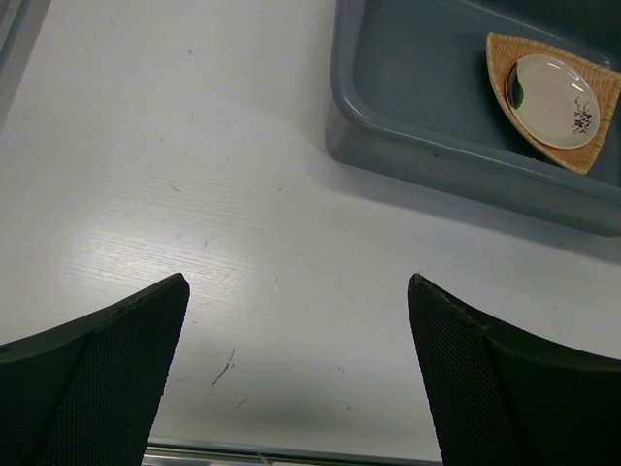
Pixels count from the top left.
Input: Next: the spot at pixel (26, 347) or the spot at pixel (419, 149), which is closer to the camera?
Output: The spot at pixel (26, 347).
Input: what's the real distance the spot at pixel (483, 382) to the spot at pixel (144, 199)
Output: Approx. 15.1in.
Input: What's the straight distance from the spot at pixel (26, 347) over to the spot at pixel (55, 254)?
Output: Approx. 13.5in.
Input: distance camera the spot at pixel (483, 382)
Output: Approx. 3.3in.
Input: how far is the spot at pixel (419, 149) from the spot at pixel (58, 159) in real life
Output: Approx. 14.0in.
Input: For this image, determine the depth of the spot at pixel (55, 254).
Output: Approx. 14.4in.
